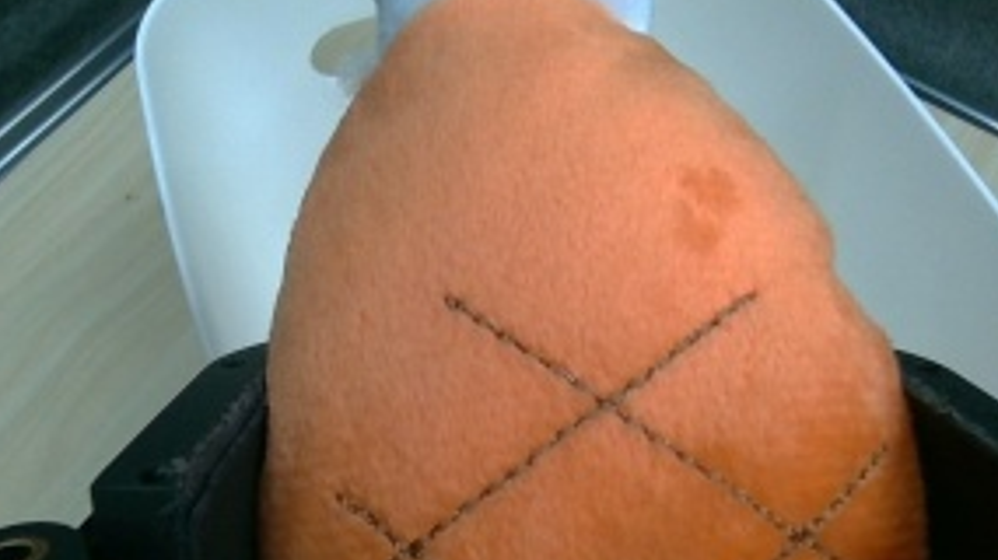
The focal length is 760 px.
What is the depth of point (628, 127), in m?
0.073
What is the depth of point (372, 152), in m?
0.079
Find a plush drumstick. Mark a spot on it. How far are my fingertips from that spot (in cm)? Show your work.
Where the fingertips would meet: pixel (565, 390), depth: about 11.4 cm
Plush drumstick: pixel (583, 446), depth: about 6.8 cm
Forward = object depth - fingertip depth = 6.8 - 11.4 = -4.6 cm
Right of the fingertips: about -0.2 cm
Down from the fingertips: about 0.2 cm
Total distance = sqrt(forward^2 + right^2 + down^2) = sqrt((-4.6)^2 + (-0.2)^2 + 0.2^2) = 4.6 cm
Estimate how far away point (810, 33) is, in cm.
22.5
